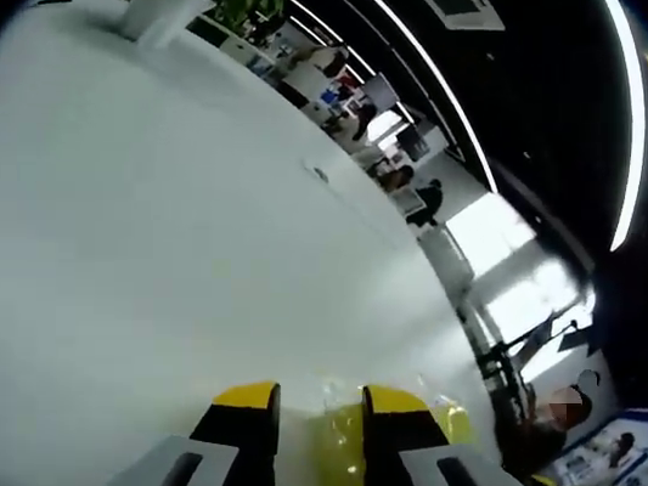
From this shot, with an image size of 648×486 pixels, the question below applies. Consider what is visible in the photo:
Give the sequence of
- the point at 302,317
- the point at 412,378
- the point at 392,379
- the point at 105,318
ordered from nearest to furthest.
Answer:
the point at 105,318 → the point at 302,317 → the point at 392,379 → the point at 412,378

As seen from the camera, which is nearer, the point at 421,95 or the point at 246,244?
the point at 246,244

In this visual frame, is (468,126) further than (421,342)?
Yes

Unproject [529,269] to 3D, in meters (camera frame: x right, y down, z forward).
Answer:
(3.822, 0.379, 3.646)

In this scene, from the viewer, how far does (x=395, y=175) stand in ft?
10.32

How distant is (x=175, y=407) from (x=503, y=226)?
5.71m

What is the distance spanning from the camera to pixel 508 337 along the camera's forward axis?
3.36 m

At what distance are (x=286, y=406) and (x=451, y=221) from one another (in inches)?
231.30

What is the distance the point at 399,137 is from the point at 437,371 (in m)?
3.48

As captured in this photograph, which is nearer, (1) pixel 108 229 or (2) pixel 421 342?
(1) pixel 108 229

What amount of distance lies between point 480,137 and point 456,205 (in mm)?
1891

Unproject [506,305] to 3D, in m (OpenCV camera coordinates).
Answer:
(3.275, 1.036, 3.666)

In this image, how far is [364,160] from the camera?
2.70 m

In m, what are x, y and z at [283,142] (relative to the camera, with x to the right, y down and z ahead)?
(-0.071, -0.181, 0.436)

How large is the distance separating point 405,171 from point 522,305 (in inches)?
124.13

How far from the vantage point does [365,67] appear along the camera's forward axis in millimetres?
5362

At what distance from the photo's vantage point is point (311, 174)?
17.33 inches

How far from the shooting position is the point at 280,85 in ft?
7.31

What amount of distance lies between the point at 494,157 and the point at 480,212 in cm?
139.1

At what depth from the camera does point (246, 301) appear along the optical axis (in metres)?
0.15

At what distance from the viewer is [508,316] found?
11.606ft

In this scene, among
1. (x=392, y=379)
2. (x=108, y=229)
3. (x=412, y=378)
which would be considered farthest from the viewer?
(x=412, y=378)

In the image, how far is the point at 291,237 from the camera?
0.25 meters
